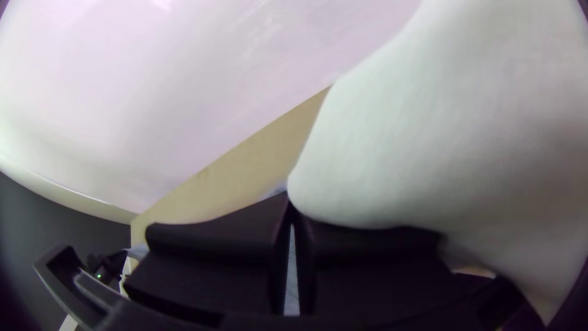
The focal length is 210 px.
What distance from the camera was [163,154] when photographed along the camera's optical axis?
484 millimetres

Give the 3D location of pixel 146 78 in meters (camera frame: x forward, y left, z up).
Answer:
(0.294, 0.264, 0.111)

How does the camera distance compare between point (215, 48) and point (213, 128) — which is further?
point (213, 128)

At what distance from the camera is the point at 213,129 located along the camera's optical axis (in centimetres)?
44.5

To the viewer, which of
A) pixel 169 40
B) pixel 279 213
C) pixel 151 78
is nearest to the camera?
pixel 279 213

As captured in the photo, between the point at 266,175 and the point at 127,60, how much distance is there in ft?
1.00

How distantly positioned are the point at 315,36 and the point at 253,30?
0.10 m

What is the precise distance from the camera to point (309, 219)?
0.218ft

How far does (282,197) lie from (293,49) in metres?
0.29

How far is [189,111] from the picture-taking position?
0.39m

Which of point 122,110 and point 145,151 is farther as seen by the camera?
point 145,151

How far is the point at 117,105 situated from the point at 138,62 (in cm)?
12.8

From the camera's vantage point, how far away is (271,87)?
384 mm

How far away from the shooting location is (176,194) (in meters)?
0.38

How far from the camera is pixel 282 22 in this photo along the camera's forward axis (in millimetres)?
280

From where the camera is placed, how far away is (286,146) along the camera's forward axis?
255 millimetres

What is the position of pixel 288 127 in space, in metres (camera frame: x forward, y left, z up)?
(0.264, 0.008, 0.017)

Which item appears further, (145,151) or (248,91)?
(145,151)

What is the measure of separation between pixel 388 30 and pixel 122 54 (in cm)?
45.9

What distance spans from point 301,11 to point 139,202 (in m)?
0.96

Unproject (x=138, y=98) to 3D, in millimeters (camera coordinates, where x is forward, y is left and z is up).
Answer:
(321, 305, 82)

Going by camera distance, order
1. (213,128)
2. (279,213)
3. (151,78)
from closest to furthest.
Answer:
(279,213) < (151,78) < (213,128)

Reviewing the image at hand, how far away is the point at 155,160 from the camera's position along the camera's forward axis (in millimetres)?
497
